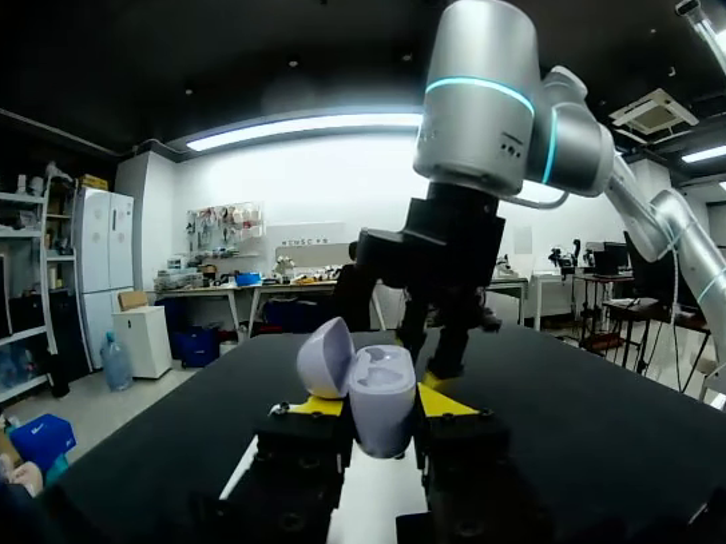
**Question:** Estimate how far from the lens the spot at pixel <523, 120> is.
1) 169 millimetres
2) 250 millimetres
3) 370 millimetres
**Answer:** 1) 169 millimetres

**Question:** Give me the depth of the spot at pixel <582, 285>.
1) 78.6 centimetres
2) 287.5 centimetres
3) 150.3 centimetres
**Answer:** 2) 287.5 centimetres

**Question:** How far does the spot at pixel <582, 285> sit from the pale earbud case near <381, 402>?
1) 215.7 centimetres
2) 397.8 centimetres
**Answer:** 2) 397.8 centimetres

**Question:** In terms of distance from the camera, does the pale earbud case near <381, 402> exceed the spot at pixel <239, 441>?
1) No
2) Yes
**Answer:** 1) No

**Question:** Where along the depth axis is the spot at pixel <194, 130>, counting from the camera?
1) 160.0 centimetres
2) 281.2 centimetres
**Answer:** 2) 281.2 centimetres

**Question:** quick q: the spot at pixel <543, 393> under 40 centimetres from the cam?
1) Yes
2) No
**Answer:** 1) Yes

